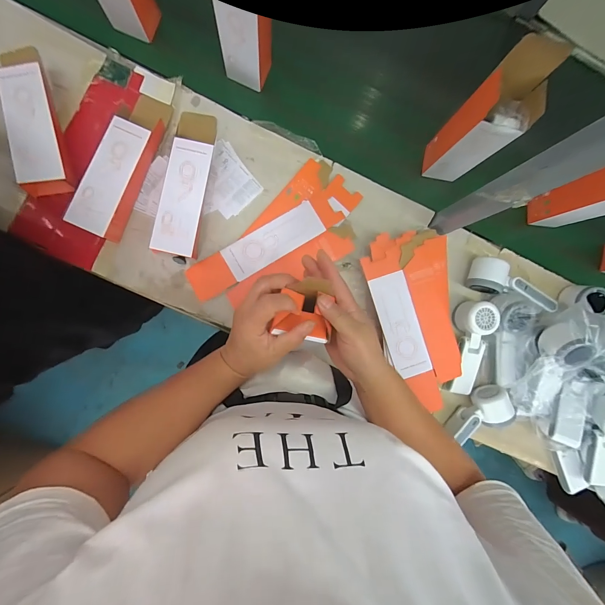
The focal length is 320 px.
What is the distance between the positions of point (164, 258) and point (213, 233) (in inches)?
3.61

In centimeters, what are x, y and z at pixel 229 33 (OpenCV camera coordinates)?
(-10.7, -39.5, 46.9)

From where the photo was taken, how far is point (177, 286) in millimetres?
534

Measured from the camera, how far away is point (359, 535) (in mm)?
186

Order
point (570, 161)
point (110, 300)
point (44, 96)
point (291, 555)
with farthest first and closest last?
point (110, 300)
point (44, 96)
point (570, 161)
point (291, 555)

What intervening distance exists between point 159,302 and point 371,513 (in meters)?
0.46

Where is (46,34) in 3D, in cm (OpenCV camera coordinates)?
(-41.5, -43.4, 51.8)

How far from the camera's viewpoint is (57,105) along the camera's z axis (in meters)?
0.53

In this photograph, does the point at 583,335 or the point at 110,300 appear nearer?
the point at 583,335

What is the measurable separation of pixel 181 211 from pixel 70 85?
0.30 m

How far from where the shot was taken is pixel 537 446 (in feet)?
1.92

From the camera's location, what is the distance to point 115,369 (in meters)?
1.23

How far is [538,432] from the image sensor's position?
58.0 centimetres

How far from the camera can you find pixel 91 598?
0.505 feet

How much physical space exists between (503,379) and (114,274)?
0.69m

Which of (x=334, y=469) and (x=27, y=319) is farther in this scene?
(x=27, y=319)

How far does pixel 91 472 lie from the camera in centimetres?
28.4

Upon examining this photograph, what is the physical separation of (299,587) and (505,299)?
0.56m

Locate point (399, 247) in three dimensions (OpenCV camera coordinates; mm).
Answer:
(161, -92, 532)

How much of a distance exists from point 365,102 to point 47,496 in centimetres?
78.4

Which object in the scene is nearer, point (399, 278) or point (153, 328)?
point (399, 278)

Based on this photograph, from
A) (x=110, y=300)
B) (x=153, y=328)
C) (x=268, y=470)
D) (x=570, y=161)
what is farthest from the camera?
(x=153, y=328)

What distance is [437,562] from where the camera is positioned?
179mm
